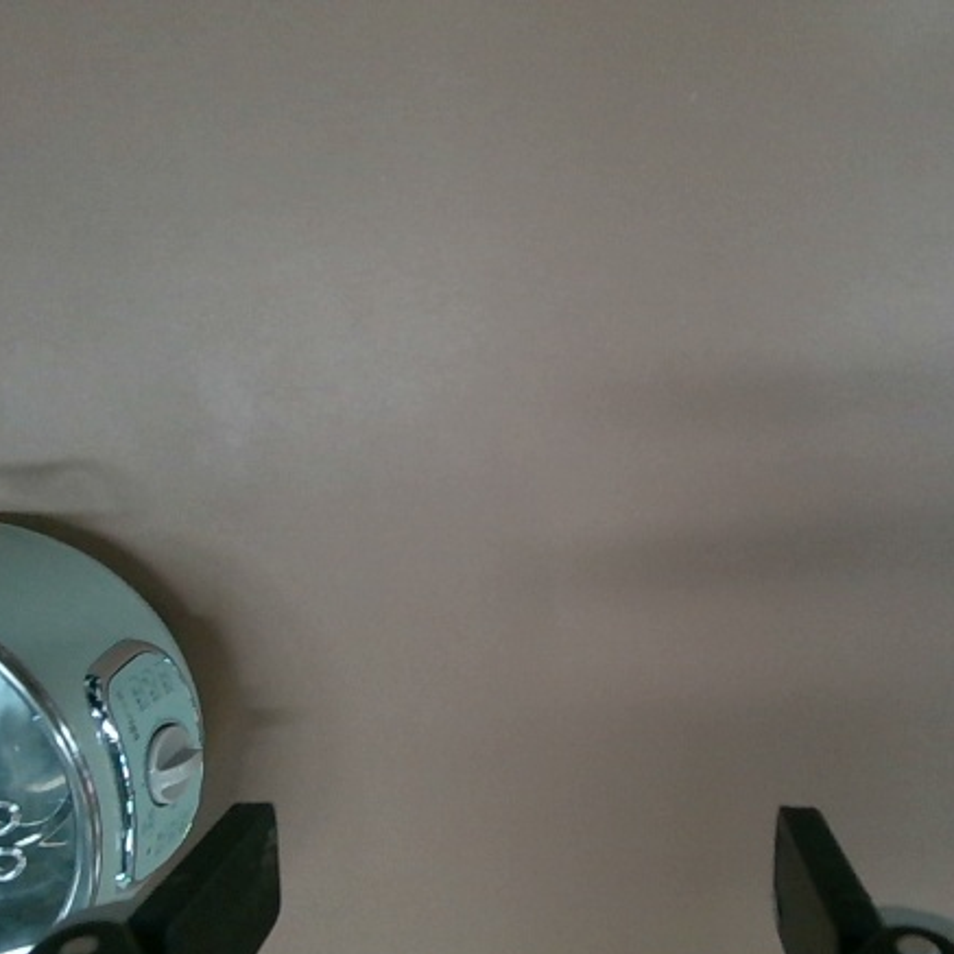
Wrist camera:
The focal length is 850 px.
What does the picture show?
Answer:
It shows a robot gripper's view of a mostly bare grey-brown surface with part of a pale green appliance at the left.
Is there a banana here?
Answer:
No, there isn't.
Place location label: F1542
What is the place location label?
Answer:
F1542
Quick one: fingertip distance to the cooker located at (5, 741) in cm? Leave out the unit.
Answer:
40.7
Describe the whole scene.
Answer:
A pale green rounded appliance with a control knob and a shiny rim around a clear top sits at the lower left, partly out of frame. The rest of the view is a plain grey-brown surface with soft shadows. Two black gripper fingers reach in from the bottom edge.
